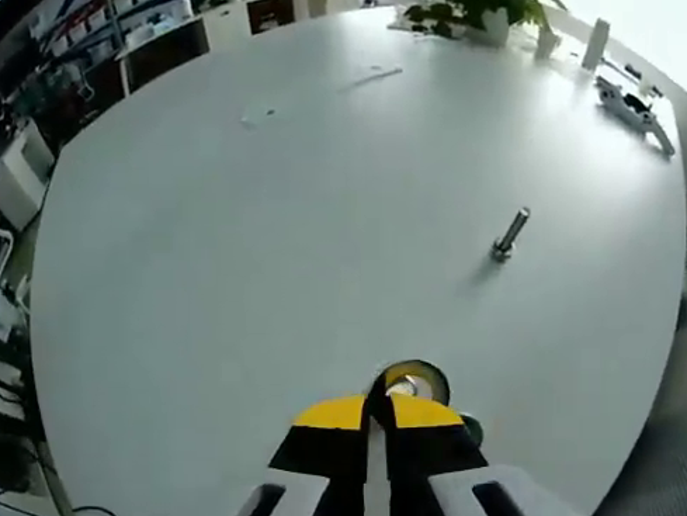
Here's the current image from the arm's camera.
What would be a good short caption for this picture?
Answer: Gripper over a white worktable
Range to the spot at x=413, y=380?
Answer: Maybe 11.8cm.
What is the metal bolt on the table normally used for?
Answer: Fastening parts together
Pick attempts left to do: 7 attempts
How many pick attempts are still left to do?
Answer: There are 7 attempts left to do.
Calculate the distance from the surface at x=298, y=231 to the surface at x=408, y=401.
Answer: Best guess: 19.6cm.
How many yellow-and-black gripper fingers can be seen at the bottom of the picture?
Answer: There are two gripper fingers.
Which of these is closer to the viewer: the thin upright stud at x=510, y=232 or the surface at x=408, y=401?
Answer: The surface at x=408, y=401 is nearer.
